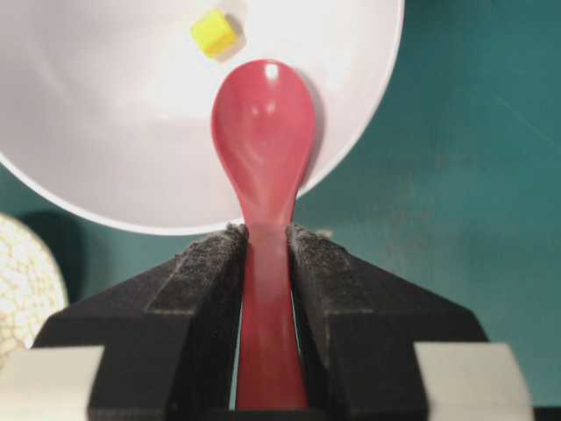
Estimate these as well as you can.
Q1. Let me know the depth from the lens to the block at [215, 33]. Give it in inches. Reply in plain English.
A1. In camera coordinates, the block at [215, 33] has a depth of 9.1 inches.

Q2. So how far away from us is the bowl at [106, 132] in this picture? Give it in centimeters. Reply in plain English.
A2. The bowl at [106, 132] sits 23.1 centimeters from the camera.

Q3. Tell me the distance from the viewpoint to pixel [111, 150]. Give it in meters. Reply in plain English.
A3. From the viewpoint of this photo, pixel [111, 150] is 0.226 meters away.

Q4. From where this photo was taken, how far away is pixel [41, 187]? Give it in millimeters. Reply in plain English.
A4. Pixel [41, 187] is at a depth of 195 millimeters.

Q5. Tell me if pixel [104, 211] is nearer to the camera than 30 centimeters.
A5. yes

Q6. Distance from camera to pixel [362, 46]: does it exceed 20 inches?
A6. no

